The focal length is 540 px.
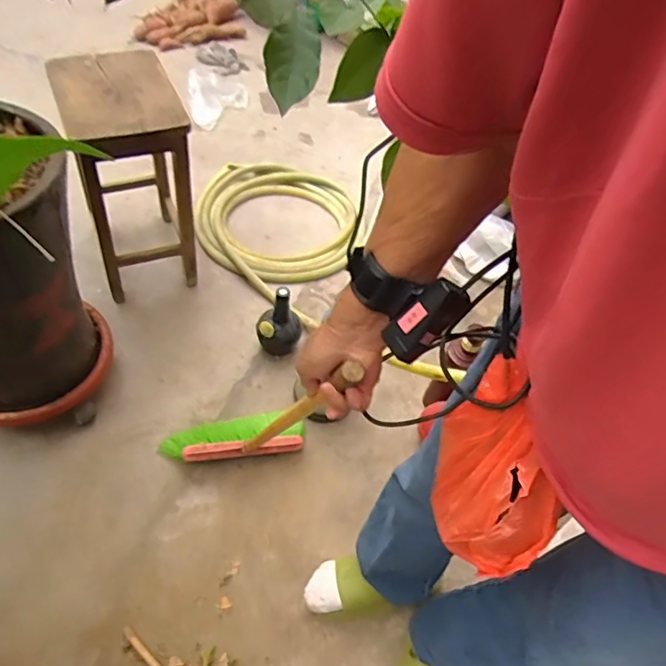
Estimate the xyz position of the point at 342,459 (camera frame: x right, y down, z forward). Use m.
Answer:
(0.017, 0.265, 1.117)

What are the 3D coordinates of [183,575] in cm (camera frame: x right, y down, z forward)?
(-27.1, 44.0, 93.4)

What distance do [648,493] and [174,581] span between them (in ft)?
2.778

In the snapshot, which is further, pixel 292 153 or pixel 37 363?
pixel 292 153

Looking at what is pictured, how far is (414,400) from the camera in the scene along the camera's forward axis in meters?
1.259

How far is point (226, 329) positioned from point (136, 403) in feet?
0.965

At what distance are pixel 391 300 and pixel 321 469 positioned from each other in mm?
719

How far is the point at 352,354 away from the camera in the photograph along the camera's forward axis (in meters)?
0.485

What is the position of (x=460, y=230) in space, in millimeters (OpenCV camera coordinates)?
(93, -75, 417)

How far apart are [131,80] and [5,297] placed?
0.601 m

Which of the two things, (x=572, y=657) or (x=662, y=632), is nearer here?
(x=662, y=632)

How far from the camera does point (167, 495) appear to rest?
1.006 m

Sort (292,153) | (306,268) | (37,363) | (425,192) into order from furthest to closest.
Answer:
(292,153), (306,268), (37,363), (425,192)

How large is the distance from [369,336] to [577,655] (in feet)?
1.267

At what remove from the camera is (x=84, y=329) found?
41.29 inches

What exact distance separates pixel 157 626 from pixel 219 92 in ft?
5.793

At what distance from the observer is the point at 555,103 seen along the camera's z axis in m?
0.226

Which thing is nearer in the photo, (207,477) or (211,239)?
(207,477)

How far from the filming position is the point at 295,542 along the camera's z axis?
1.006 m

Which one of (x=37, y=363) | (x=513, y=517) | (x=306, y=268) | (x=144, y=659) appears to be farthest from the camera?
(x=306, y=268)

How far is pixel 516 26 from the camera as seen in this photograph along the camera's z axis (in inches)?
8.69

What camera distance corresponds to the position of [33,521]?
0.951 meters

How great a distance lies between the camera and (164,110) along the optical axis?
1.127 m
